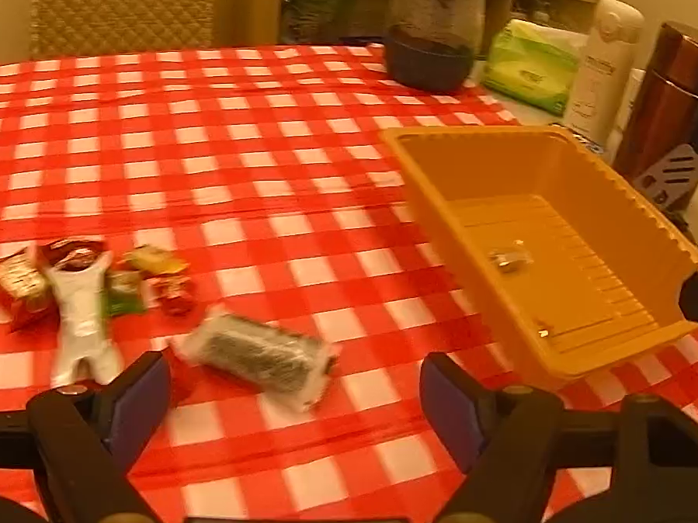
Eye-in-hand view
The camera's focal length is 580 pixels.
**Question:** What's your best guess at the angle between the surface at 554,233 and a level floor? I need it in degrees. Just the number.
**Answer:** 3

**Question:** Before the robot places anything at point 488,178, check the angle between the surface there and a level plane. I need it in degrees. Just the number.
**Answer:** 75

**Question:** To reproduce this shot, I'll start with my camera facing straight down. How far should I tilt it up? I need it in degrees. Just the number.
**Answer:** 50

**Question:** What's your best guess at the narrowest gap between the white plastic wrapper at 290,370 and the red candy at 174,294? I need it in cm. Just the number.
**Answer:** 2

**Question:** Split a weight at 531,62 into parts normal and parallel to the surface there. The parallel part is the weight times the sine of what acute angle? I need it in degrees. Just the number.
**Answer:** 63

